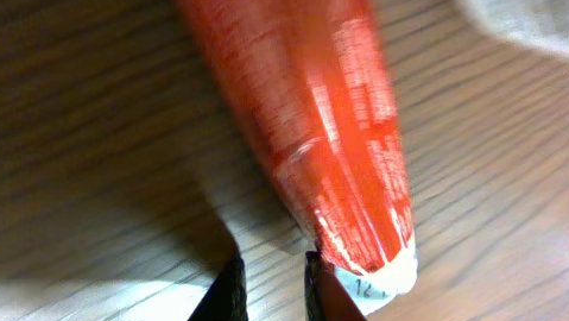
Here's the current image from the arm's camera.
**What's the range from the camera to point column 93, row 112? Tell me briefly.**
From the viewpoint of this photo, point column 93, row 112 is 6.4 cm away.

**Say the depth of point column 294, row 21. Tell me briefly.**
Point column 294, row 21 has a depth from the camera of 6.6 cm.

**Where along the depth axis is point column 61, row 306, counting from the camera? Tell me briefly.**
The estimated depth of point column 61, row 306 from the camera is 7.9 cm.

